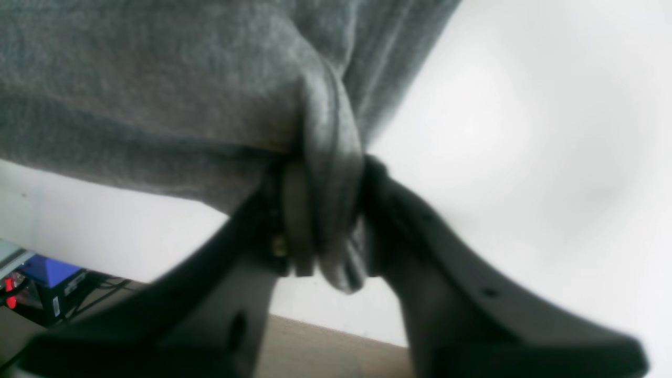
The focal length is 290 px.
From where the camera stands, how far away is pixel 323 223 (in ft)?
0.306

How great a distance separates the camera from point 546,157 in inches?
4.54

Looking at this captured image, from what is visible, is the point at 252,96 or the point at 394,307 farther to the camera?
the point at 394,307

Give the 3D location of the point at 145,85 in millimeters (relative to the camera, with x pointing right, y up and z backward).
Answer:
(-62, 34, -93)

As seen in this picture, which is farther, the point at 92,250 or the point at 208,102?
the point at 92,250

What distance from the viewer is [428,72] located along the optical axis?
106 millimetres

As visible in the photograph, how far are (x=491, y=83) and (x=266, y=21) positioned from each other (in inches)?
3.22

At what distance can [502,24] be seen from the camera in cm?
9.9

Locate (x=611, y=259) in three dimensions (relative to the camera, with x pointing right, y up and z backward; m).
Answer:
(0.127, -0.032, -0.131)

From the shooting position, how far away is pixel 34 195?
0.455 ft

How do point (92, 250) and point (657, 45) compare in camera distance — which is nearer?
point (657, 45)

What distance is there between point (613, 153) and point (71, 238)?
252mm

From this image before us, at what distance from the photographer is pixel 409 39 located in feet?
0.303

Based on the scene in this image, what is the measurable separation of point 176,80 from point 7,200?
130mm

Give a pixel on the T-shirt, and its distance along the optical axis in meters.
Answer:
(157, 79), 0.092 meters

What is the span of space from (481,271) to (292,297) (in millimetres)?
114

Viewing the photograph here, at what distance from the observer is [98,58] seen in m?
0.092

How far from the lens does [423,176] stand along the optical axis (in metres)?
0.121
